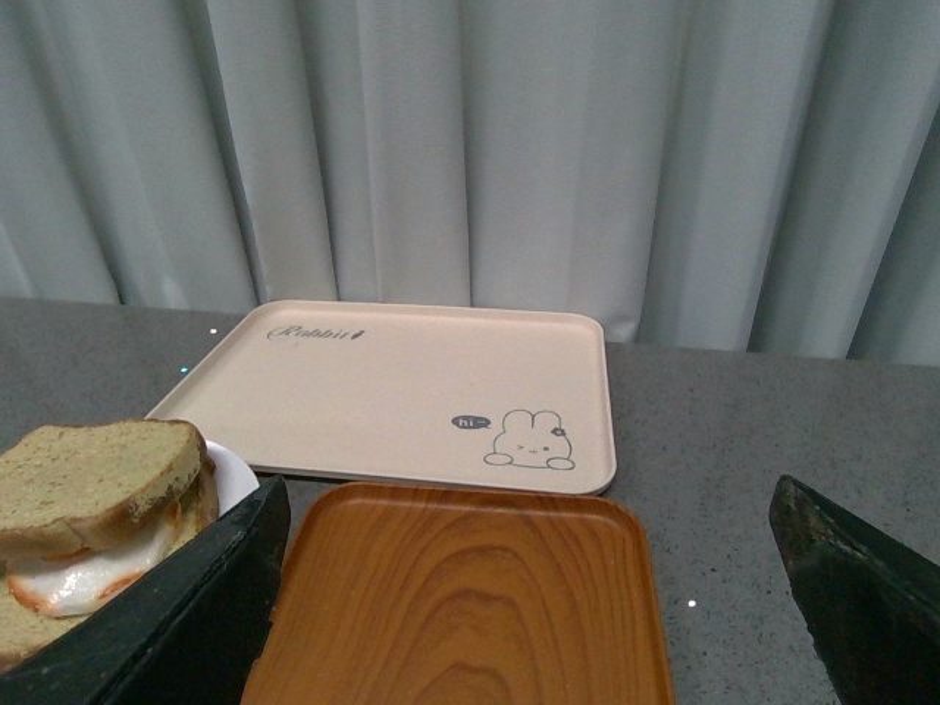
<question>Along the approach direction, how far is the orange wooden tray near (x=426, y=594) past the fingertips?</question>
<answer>around 151 millimetres</answer>
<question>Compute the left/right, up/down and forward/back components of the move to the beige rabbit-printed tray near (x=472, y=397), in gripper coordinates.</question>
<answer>left: 8 millimetres, down: 215 millimetres and forward: 350 millimetres</answer>
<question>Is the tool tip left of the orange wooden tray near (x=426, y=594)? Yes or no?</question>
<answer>no</answer>
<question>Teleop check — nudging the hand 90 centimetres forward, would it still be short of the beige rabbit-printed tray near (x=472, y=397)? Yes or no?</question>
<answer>no</answer>
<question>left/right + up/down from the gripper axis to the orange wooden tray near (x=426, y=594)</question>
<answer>left: 35 millimetres and down: 221 millimetres</answer>
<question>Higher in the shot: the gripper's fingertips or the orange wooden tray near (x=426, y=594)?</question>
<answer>the gripper's fingertips</answer>
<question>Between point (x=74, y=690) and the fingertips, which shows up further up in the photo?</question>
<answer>the fingertips</answer>
